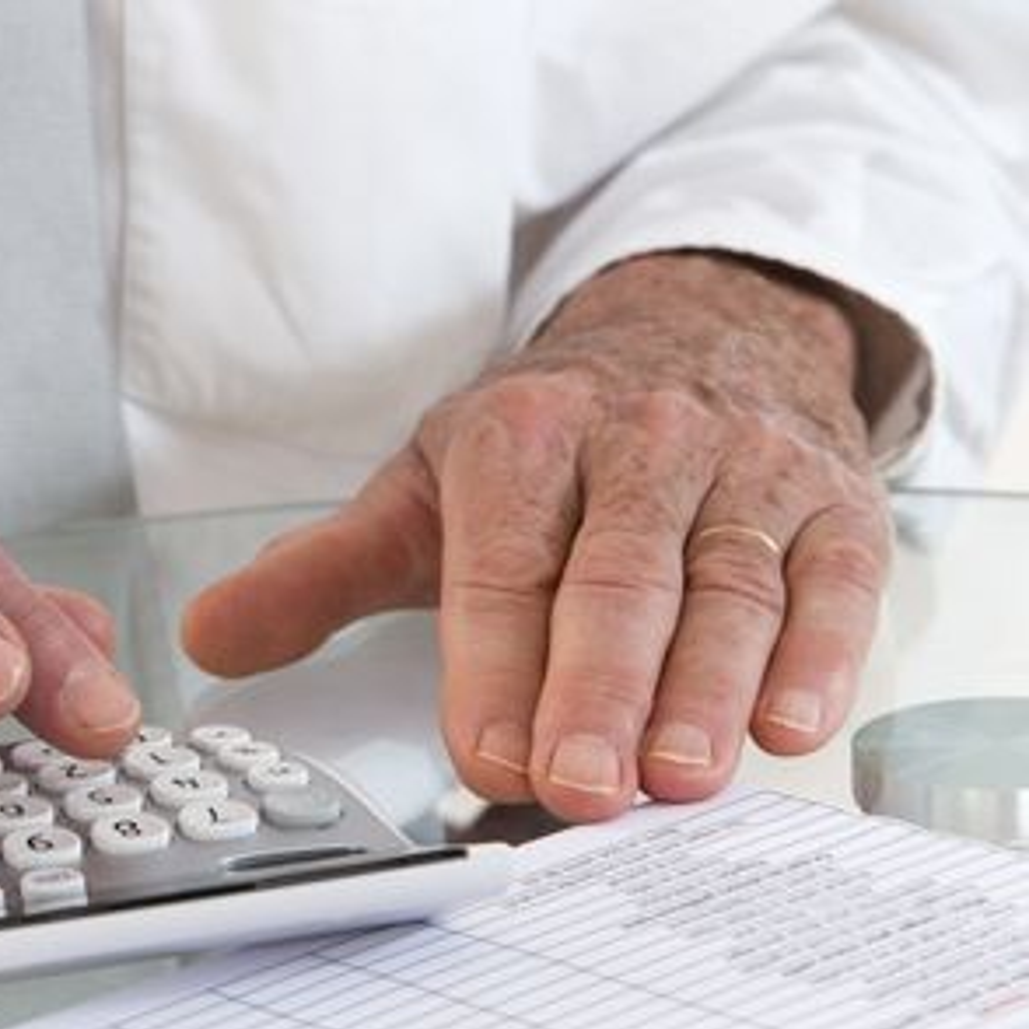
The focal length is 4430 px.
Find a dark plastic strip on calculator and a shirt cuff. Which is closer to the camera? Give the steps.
Dark plastic strip on calculator: at (208, 890), depth: about 76.3 cm
Shirt cuff: at (859, 295), depth: about 114.5 cm
Compare the depths: 76.3 < 114.5
Answer: dark plastic strip on calculator
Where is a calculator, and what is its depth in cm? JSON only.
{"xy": [71, 859], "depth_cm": 77.5}
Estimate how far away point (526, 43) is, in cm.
120.1
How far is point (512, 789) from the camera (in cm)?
86.1
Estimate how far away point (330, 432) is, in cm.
121.0
